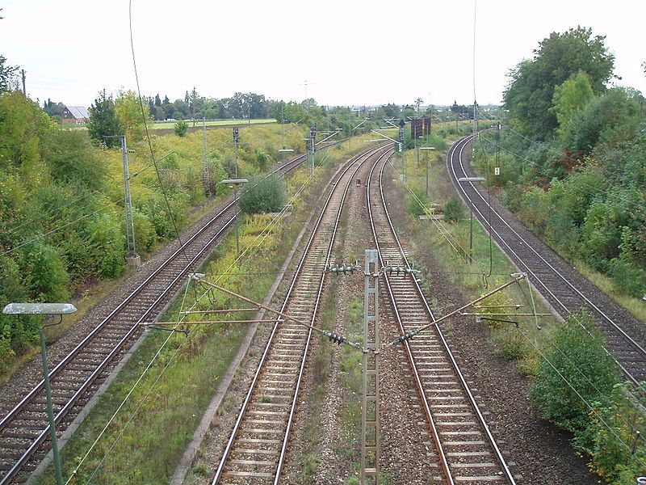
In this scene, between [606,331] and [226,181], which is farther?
[226,181]

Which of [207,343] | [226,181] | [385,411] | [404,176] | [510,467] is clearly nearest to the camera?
[510,467]

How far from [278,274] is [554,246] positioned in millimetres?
13212

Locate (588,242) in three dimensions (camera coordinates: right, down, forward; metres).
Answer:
(11.29, 0.02, 25.67)

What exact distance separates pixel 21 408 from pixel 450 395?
397 inches

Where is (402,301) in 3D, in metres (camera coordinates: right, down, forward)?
(2.78, 2.08, 21.11)

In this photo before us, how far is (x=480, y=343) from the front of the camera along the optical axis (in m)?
17.5

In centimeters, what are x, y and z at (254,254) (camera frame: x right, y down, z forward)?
(-299, 51, 2644)

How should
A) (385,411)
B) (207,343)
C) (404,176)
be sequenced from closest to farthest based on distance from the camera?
(385,411)
(207,343)
(404,176)

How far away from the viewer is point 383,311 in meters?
20.6

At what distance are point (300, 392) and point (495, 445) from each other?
16.0 ft

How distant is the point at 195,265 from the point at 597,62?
33813 mm

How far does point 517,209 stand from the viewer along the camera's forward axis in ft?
121

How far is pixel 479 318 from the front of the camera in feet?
54.9

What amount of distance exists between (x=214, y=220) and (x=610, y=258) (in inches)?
804

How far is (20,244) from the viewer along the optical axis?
19.0 m

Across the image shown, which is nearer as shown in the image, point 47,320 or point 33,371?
point 33,371

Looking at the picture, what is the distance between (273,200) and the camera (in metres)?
34.4

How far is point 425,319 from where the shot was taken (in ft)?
63.5

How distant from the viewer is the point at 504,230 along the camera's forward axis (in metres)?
31.9

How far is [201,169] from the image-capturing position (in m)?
43.9

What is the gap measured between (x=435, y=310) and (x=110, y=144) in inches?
1208

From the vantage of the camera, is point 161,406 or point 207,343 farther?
point 207,343
